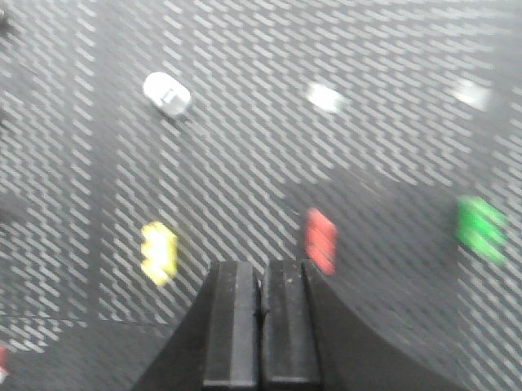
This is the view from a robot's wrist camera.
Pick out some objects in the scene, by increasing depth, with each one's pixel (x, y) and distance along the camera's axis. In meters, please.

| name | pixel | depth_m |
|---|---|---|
| green block | [481, 226] | 0.386 |
| red block | [320, 235] | 0.399 |
| yellow block | [159, 247] | 0.405 |
| white cylinder | [169, 95] | 0.413 |

